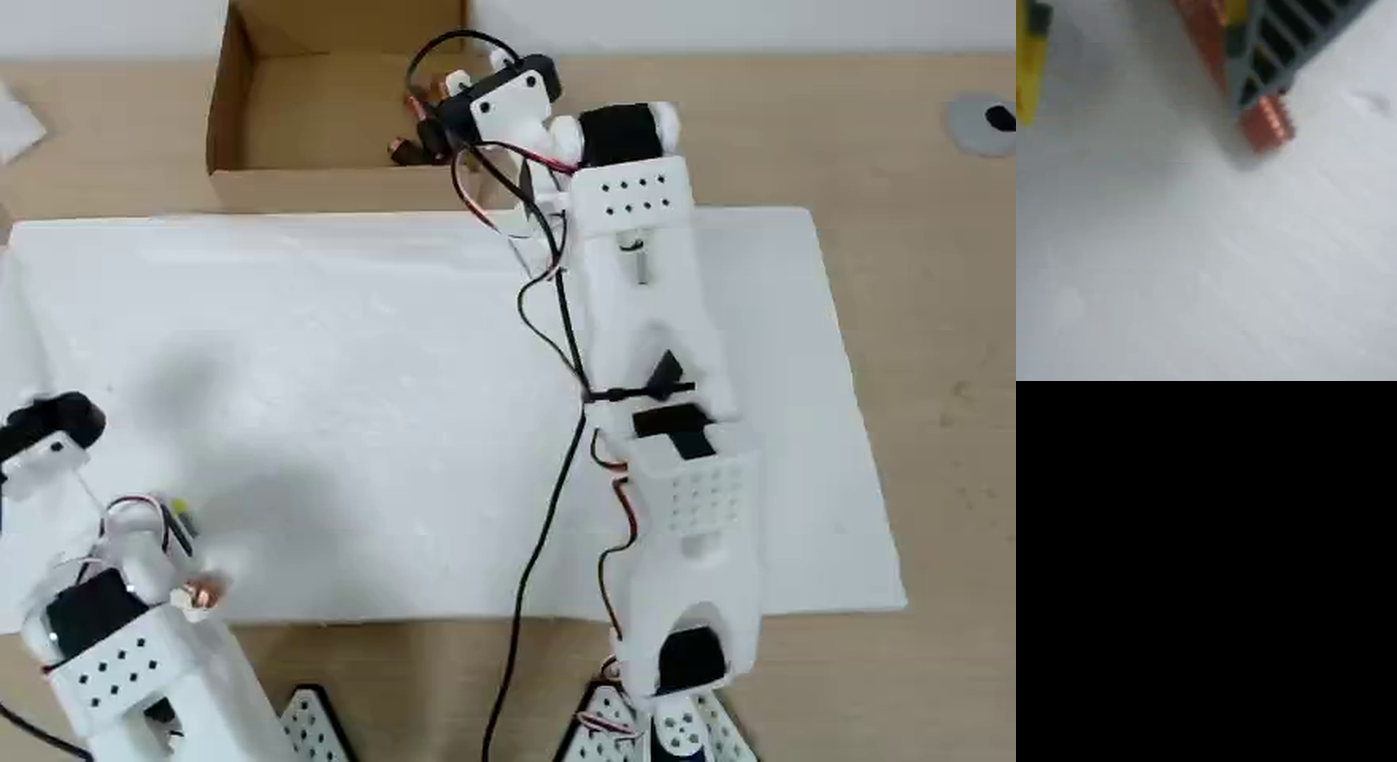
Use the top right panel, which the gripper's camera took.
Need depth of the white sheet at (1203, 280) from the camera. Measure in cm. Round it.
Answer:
It's roughly 16 centimeters from the lens.
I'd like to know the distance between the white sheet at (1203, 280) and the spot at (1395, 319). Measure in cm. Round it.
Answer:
Around 8 centimeters.
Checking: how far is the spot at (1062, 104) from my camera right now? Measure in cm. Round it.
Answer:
The depth is 16 centimeters.
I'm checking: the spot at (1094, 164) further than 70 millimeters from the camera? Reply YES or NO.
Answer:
YES
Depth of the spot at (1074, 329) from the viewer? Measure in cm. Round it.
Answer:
It's 16 centimeters away.
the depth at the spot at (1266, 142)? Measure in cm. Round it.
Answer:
About 14 centimeters from the camera.
